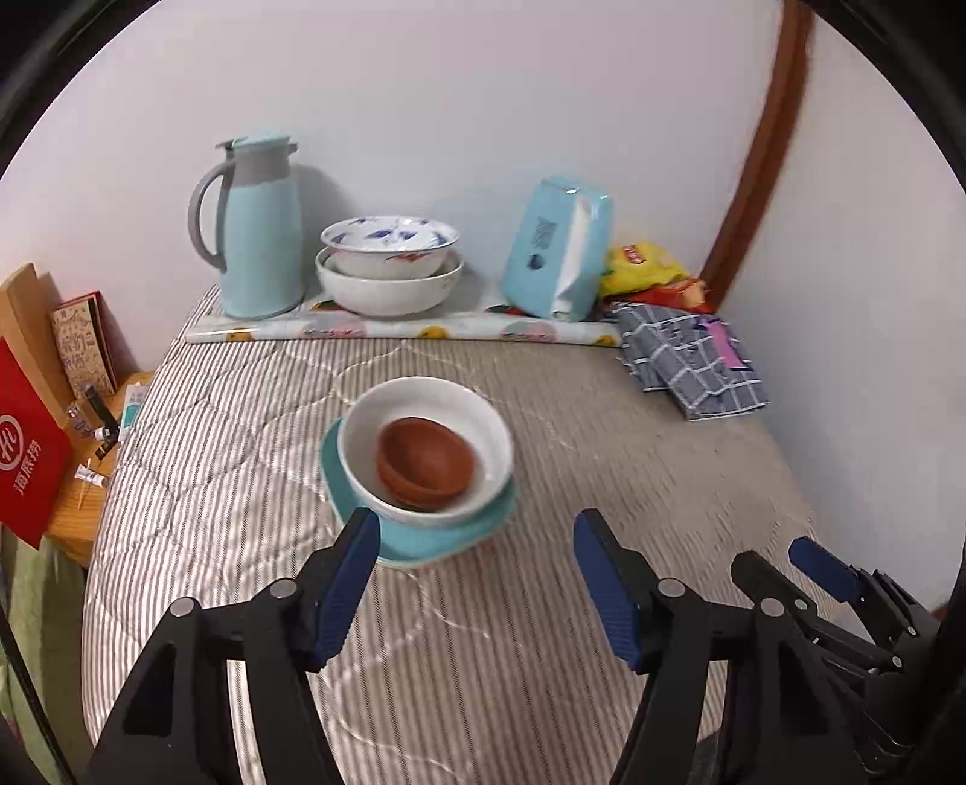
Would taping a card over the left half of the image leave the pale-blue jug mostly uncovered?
no
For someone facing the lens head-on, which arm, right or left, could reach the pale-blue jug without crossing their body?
right
